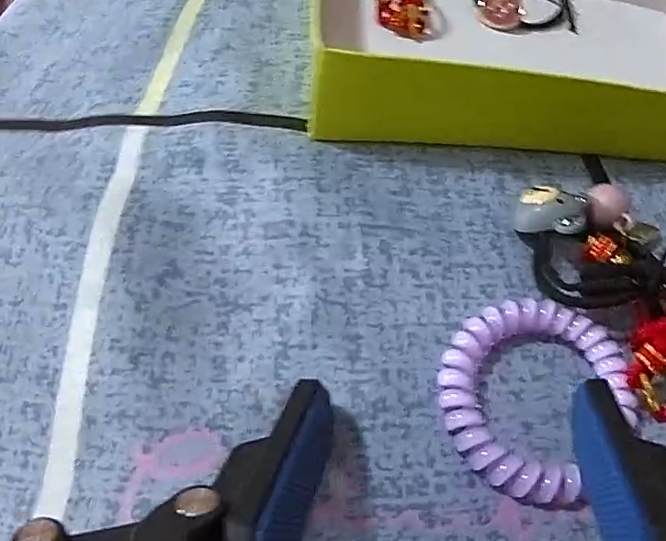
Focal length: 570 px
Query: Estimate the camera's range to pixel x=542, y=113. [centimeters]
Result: 16.5
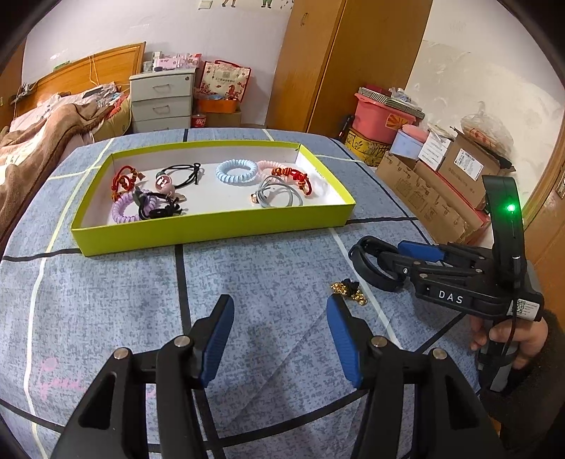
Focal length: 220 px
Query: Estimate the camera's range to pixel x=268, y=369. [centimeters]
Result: 12.3
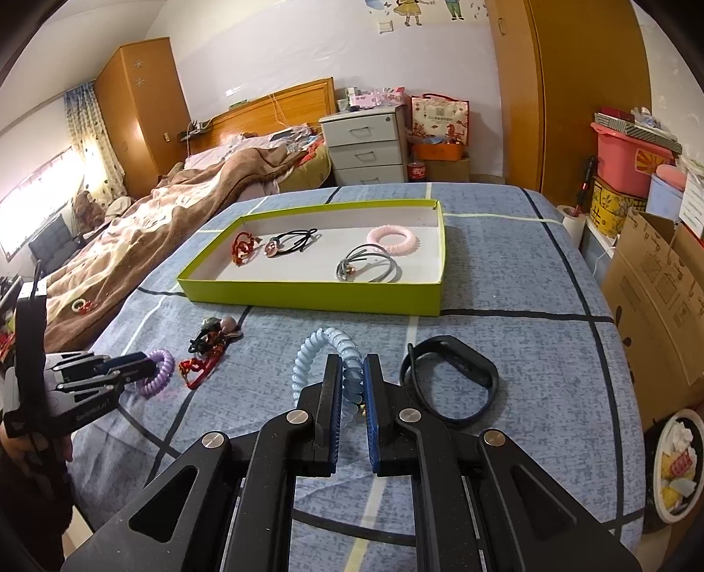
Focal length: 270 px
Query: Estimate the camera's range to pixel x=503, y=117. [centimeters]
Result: 120.7
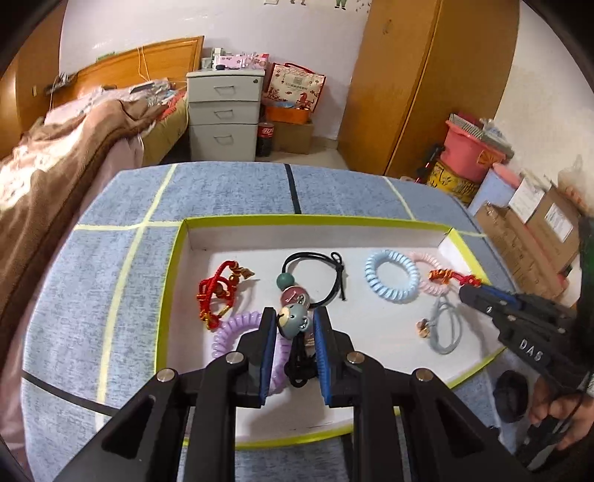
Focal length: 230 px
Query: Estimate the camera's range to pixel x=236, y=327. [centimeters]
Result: 13.7
